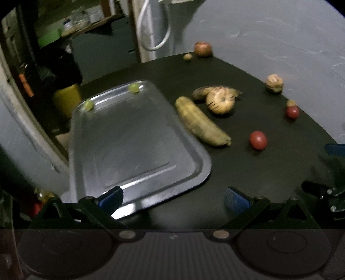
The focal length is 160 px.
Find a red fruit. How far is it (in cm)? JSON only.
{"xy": [258, 140], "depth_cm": 23.3}
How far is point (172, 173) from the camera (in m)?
0.231
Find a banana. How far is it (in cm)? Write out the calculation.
Pixel: (202, 122)
Opposite edges: (192, 134), (208, 117)
Apparent size = √((208 - 192)² + (134 - 117)²) = 23 px
Actual size ≈ 3.8 cm
Depth = focal length × actual size / apparent size = 160 × 3.8 / 23 = 26.4 cm
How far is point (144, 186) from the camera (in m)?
0.219
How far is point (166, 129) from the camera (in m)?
0.286
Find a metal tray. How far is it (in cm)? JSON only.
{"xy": [138, 146], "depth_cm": 26.6}
